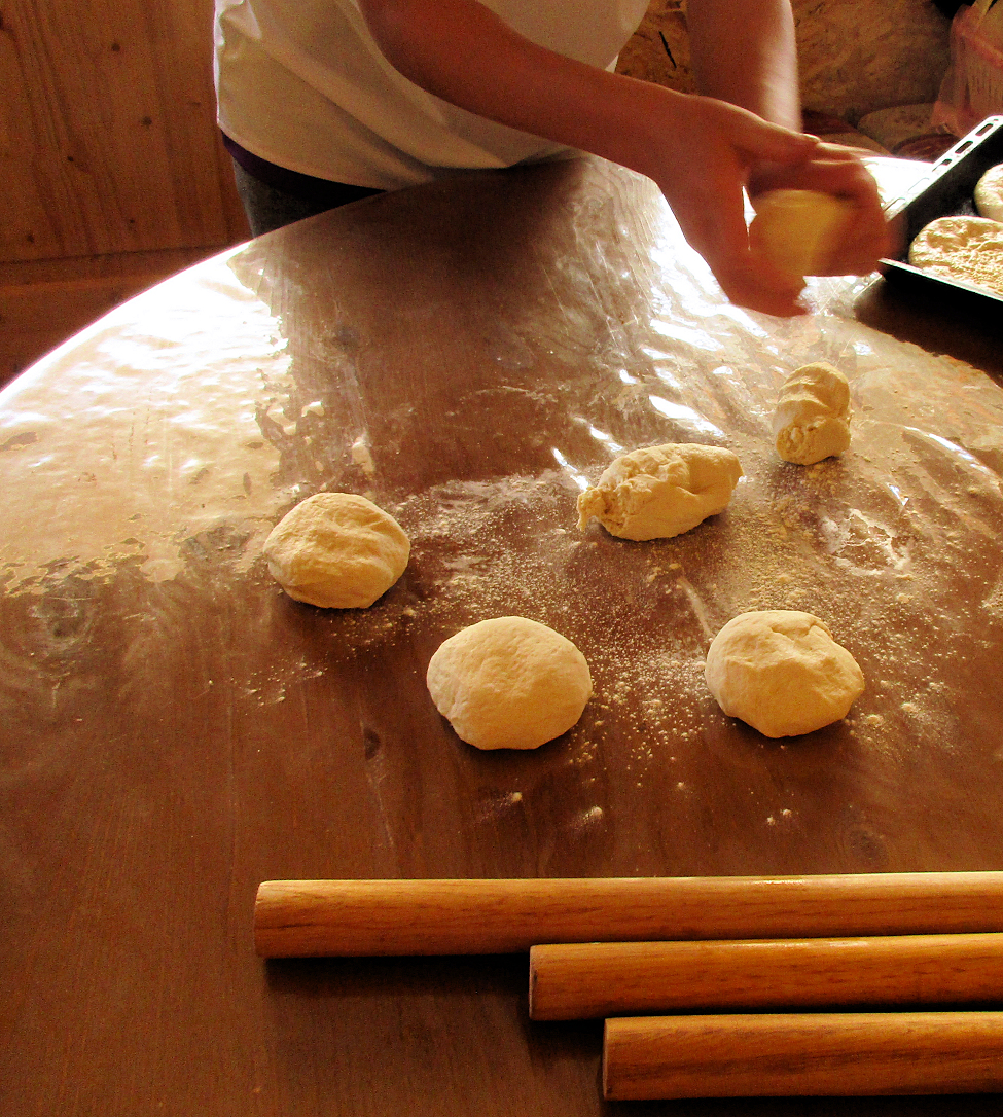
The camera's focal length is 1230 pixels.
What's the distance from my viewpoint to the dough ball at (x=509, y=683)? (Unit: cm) 70.5cm
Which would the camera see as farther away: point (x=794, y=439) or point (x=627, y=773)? Point (x=794, y=439)
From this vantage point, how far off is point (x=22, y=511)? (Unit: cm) 83.1cm
